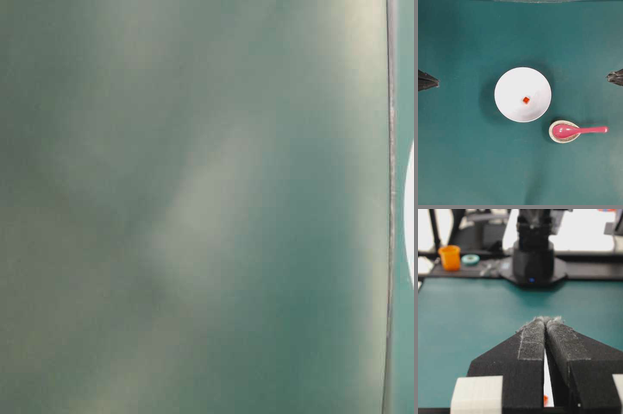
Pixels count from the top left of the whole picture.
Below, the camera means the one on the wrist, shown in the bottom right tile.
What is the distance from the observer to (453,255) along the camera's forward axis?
84.4cm

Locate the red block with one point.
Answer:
(545, 398)

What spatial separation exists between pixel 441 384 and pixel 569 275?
1.699 ft

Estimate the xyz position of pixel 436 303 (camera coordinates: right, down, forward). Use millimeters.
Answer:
(-215, -21, 713)

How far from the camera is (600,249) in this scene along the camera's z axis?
1003 mm

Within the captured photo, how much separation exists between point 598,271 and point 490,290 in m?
0.353

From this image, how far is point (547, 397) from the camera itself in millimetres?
452

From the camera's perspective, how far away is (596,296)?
75.9cm

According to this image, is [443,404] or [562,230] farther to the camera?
[562,230]

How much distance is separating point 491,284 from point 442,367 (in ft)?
1.117

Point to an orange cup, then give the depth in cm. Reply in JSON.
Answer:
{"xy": [450, 257], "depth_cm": 84.4}

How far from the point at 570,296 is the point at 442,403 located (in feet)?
1.453

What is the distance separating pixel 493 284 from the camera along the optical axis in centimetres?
80.0

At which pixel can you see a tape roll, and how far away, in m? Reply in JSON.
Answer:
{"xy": [470, 259], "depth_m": 0.919}

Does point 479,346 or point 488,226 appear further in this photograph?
point 488,226

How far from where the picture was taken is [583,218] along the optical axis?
132.7cm

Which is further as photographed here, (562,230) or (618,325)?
(562,230)

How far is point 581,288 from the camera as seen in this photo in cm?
79.2

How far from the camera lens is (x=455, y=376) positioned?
50.3 cm

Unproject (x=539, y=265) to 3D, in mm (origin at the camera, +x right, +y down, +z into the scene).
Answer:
(54, -127, 770)
